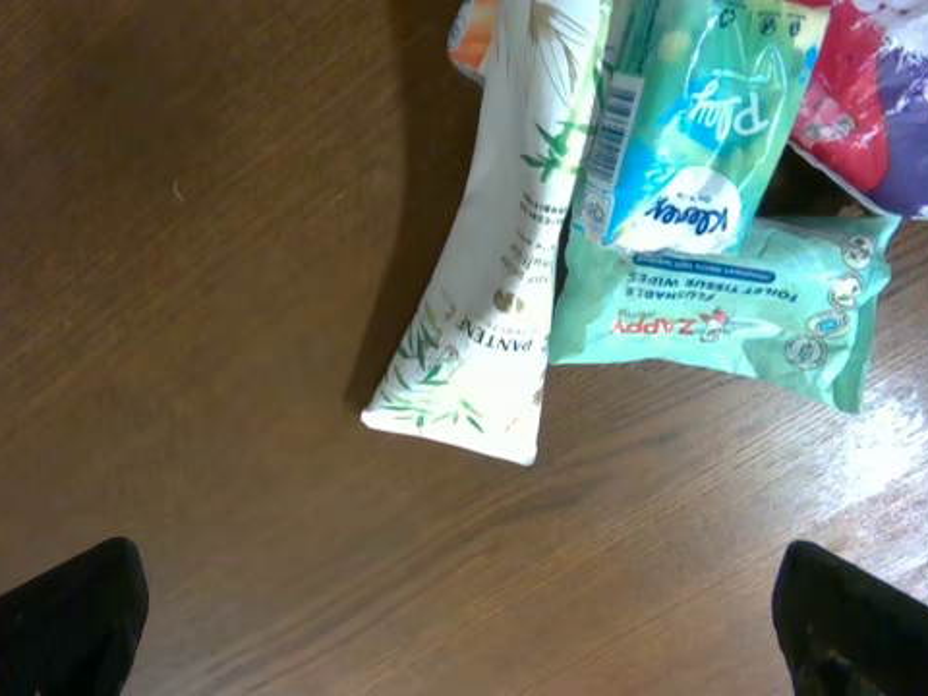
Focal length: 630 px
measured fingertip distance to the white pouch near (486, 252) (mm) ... 149
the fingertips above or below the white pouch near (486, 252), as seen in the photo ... below
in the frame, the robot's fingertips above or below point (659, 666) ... above
